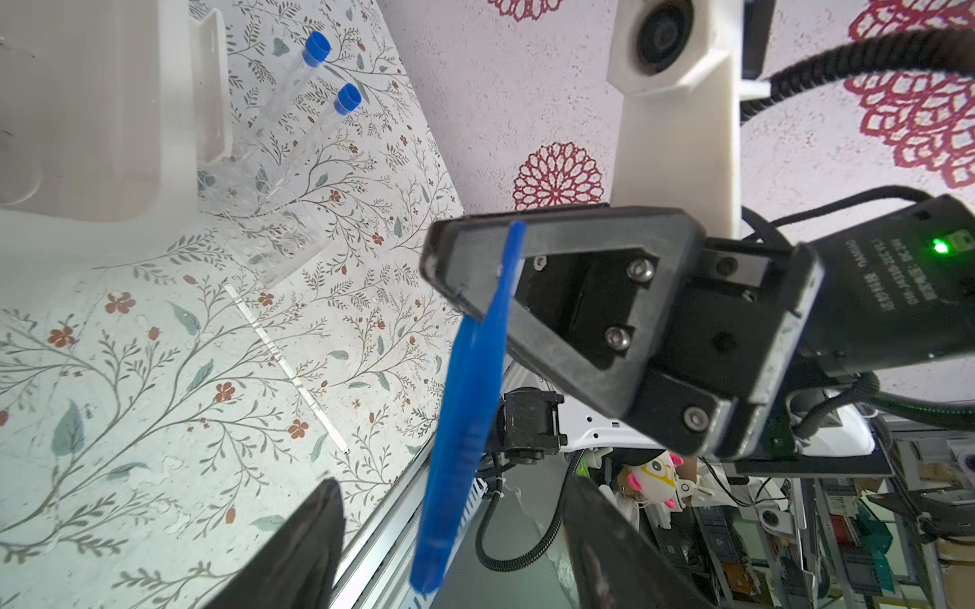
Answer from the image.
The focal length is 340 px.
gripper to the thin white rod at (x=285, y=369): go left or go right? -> Left
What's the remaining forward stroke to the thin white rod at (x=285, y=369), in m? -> Approximately 0.214 meters
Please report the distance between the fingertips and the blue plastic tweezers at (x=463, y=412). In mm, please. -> Approximately 25 millimeters
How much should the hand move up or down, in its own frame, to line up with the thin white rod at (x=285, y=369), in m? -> 0.119 meters down
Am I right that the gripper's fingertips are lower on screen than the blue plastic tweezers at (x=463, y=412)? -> Yes
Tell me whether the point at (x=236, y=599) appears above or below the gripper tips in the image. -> Below
